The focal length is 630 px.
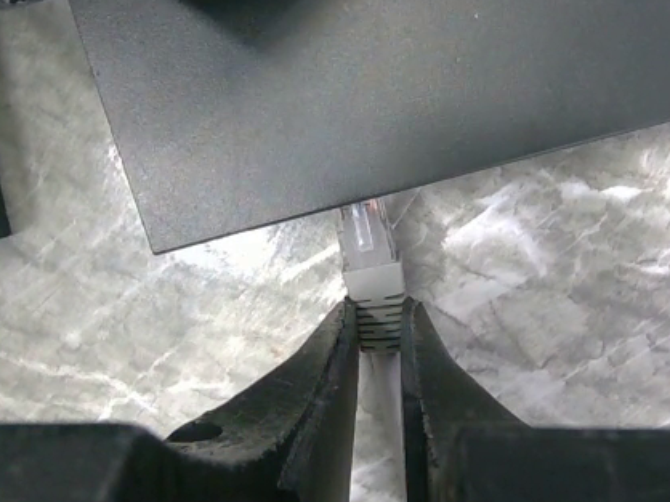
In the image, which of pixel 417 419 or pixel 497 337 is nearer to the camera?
pixel 417 419

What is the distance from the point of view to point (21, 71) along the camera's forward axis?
15.6 cm

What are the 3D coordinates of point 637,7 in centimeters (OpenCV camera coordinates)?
(5.7, -4.6, 11.2)

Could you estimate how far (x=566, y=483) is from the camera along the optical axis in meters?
0.03

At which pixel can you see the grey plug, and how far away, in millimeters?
(374,273), 146 millimeters

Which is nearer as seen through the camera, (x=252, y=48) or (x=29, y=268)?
(x=252, y=48)

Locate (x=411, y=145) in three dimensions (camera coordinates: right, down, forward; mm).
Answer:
(15, -21, 124)

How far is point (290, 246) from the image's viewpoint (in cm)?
15.6

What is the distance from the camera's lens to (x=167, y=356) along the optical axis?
6.53 inches

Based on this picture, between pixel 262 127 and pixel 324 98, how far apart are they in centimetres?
1.4

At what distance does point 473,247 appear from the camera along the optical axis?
149 millimetres

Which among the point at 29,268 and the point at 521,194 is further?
the point at 29,268

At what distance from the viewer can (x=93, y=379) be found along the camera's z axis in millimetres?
170

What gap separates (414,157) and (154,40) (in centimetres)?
5.6

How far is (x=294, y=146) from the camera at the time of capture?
128 millimetres

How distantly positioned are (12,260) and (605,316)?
14.8cm

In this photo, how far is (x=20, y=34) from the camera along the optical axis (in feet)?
0.51

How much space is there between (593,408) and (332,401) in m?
0.09
